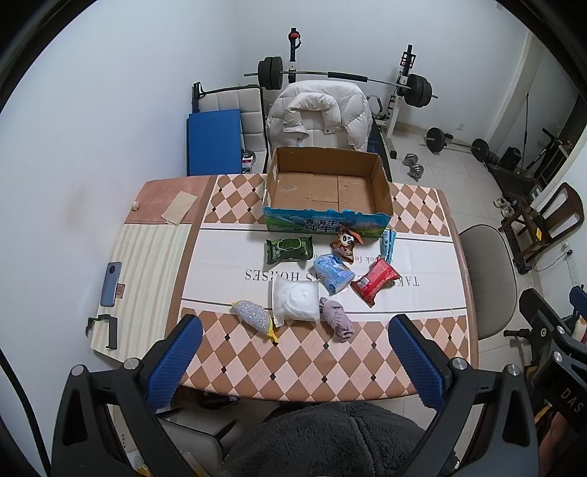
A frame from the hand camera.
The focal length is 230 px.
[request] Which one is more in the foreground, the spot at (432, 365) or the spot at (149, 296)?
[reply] The spot at (432, 365).
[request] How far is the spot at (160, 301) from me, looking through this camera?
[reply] Roughly 46.6 centimeters.
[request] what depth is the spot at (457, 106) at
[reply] Roughly 155.4 centimeters.
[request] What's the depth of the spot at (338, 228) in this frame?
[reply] Roughly 52.1 centimeters.
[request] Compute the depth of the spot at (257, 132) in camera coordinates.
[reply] Roughly 108.5 centimeters.
